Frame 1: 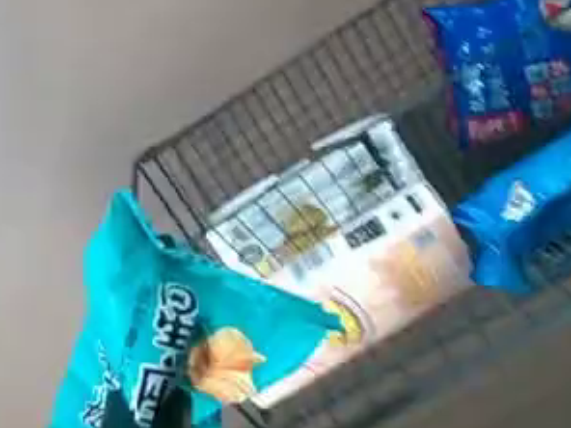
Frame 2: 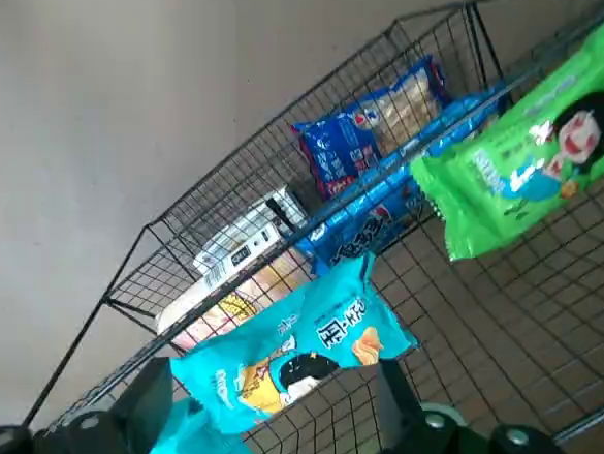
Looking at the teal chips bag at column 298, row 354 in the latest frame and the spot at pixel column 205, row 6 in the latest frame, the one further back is the spot at pixel column 205, row 6 in the latest frame.
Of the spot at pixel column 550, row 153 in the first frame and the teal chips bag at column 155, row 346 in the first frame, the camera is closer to the teal chips bag at column 155, row 346 in the first frame.
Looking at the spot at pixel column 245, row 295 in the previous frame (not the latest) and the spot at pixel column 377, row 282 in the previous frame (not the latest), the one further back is the spot at pixel column 377, row 282 in the previous frame (not the latest).
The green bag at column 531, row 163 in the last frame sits 0.16 m from the camera.
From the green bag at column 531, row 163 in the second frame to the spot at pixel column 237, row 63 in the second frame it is 0.45 m.
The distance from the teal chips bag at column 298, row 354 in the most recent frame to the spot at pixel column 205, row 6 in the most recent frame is 0.50 m.
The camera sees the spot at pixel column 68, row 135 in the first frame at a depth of 0.59 m.
